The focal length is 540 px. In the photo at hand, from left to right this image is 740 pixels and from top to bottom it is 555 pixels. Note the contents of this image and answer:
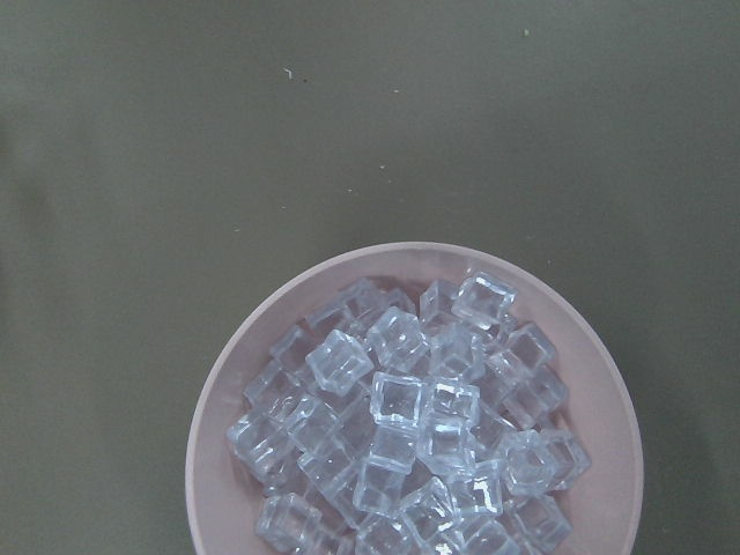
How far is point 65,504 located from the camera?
32.4cm

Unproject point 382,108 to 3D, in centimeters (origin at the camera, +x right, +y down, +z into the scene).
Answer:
(0.7, -10.9, 34.1)

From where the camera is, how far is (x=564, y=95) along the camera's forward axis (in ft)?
1.125

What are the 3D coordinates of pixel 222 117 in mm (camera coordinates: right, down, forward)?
(-93, -103, 339)

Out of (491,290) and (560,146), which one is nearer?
(491,290)

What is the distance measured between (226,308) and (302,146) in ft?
0.367

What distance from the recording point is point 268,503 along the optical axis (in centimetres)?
27.1

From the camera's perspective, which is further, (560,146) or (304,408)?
(560,146)

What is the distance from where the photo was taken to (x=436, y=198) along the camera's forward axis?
1.109 ft

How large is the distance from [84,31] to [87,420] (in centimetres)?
24.4

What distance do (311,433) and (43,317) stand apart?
0.189 m

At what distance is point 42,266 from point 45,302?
0.073 ft

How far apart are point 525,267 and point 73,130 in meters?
0.297

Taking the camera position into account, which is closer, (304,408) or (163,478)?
(304,408)

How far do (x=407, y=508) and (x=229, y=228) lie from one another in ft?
0.632

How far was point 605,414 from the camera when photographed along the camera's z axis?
0.832ft

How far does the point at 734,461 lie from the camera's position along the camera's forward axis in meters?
0.331

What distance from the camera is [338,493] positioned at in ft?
0.898

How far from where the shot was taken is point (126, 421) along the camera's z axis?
0.327 metres

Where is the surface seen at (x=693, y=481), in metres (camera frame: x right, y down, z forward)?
(0.199, 0.124, 0.330)

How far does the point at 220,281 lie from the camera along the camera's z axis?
33.3 centimetres
